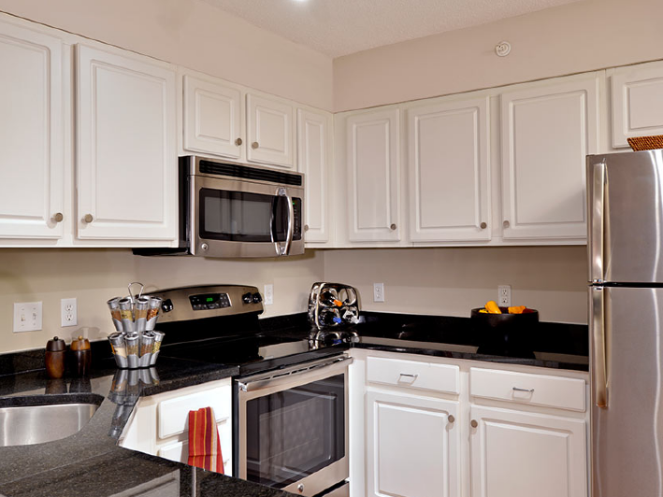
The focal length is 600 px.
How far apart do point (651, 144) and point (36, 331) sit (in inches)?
92.1

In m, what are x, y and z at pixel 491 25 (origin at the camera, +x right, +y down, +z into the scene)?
(0.77, -1.07, 2.86)

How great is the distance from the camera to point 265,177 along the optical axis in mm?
2835

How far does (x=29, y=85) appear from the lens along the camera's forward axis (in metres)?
1.94

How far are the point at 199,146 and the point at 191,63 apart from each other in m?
0.36

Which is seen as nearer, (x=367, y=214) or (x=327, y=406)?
(x=327, y=406)

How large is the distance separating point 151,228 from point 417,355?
126 cm

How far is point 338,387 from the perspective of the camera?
9.02 ft

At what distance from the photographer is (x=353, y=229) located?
3259 millimetres

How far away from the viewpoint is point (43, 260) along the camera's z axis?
89.5 inches

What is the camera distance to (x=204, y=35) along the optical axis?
2608 mm

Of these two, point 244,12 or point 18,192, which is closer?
point 18,192

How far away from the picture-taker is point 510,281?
306 cm

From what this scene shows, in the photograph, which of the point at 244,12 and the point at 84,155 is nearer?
the point at 84,155

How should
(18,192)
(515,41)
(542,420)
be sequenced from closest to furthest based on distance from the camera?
(18,192)
(542,420)
(515,41)

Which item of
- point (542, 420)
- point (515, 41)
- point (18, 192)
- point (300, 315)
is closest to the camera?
point (18, 192)

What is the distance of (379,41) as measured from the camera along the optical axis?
3.12m

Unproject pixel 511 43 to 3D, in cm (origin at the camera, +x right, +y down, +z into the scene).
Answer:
(84, -96, 280)

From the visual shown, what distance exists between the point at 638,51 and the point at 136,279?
2341mm

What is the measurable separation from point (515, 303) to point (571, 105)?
3.31 feet

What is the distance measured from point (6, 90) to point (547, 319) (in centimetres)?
248

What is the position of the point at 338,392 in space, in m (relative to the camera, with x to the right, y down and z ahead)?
(0.03, 0.66, 2.75)

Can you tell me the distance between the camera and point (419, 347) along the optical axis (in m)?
2.66
